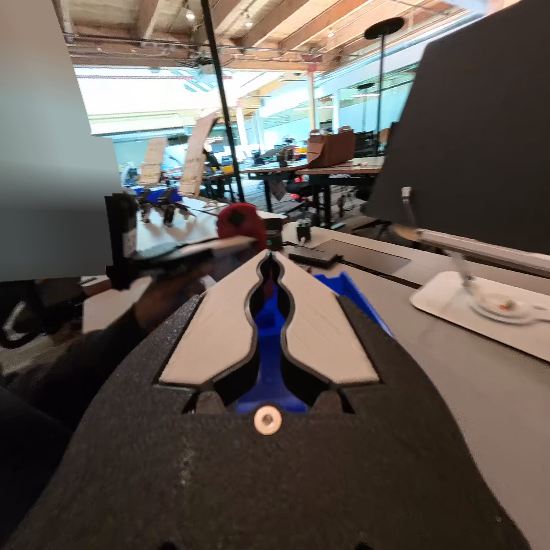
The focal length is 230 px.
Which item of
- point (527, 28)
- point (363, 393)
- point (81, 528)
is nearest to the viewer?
point (81, 528)

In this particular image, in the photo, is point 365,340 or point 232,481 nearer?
point 232,481

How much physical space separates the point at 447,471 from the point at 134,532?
0.059m

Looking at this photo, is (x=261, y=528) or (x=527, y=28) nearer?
(x=261, y=528)

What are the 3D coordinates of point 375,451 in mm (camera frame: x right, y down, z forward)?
(21, 36, 47)

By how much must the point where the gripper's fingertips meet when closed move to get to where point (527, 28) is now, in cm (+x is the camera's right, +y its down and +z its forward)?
(30.4, -28.2, 12.5)

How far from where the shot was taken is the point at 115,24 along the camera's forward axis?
4277mm

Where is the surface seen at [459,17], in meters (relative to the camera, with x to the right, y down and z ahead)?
(3.369, -4.690, 4.205)

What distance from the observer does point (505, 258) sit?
0.278m

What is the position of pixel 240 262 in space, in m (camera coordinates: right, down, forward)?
(-0.049, -0.018, 0.326)

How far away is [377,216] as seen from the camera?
444mm

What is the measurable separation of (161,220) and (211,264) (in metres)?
1.173

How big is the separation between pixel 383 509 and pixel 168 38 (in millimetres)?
7214

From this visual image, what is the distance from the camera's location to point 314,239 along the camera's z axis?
30.79 inches

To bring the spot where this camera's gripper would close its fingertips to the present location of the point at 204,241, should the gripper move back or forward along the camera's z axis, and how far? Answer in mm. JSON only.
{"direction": "forward", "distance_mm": 173}

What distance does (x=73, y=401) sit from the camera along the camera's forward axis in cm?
31.1

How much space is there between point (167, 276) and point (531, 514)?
0.414 metres

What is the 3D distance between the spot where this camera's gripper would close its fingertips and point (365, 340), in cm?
8.9

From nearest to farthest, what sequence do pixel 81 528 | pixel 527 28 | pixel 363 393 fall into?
pixel 81 528, pixel 363 393, pixel 527 28

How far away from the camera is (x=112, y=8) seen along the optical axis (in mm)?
3869

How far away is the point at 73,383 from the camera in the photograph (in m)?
0.315

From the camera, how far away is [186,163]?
1.393 meters

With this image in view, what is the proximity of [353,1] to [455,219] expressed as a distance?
6660mm

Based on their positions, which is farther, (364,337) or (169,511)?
(364,337)

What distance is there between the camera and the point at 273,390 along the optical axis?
314 millimetres

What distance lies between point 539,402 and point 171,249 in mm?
464

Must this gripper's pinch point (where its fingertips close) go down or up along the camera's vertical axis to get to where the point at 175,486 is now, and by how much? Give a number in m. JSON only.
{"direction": "down", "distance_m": 0.053}
